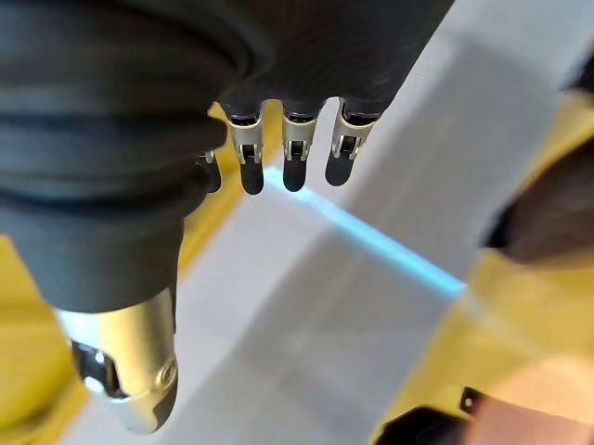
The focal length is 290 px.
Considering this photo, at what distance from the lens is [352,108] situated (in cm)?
12.1

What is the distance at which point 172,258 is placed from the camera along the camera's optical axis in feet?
0.22

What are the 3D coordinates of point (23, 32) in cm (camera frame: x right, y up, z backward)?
(-3.2, 2.5, -3.6)

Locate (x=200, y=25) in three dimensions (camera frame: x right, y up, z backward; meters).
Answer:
(-0.013, 0.034, -0.047)

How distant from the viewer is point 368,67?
3.10 inches

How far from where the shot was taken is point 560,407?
0.21 metres

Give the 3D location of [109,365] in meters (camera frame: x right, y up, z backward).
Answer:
(-0.042, -0.031, -0.071)

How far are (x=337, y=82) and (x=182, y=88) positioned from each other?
49 mm

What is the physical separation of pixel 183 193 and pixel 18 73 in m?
0.03

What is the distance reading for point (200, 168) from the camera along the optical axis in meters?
0.07

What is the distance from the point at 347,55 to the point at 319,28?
0.01 m

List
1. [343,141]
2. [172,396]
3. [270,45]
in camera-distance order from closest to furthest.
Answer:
[270,45]
[172,396]
[343,141]

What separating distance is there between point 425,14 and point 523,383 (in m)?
0.31

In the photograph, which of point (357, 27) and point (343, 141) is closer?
point (357, 27)

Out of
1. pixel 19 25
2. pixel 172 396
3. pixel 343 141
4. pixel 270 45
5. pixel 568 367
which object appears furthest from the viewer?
pixel 568 367

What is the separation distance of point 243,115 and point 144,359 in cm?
10.6

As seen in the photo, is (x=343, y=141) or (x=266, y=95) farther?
(x=343, y=141)

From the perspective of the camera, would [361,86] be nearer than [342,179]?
Yes

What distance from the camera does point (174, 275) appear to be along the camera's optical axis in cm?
7.1

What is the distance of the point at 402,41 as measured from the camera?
7.2 cm

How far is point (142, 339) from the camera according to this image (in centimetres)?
7.1

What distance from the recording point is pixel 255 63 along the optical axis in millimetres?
64
